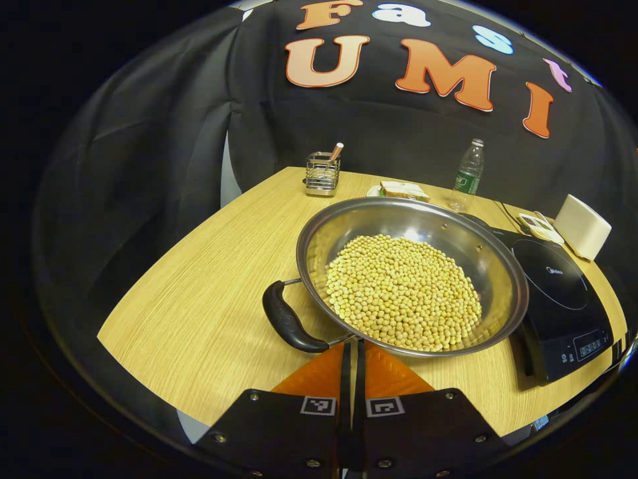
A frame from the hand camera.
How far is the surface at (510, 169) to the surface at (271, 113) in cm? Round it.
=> Close to 97 cm.
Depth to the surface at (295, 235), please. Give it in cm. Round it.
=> 38 cm.
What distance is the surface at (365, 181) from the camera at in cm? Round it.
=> 64 cm.
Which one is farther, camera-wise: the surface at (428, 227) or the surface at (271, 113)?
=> The surface at (271, 113) is more distant.
